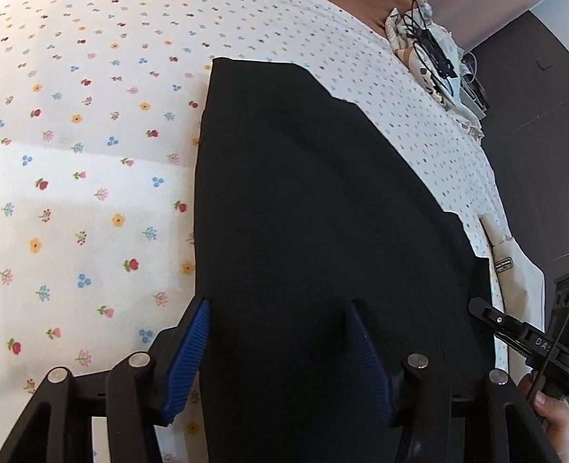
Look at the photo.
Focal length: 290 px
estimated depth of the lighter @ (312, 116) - No lighter in view.
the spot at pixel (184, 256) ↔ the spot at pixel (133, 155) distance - 0.074 meters.
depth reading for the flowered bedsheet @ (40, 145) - 0.129 meters.
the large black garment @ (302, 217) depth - 0.150 meters.
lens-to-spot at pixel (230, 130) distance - 0.166 meters.
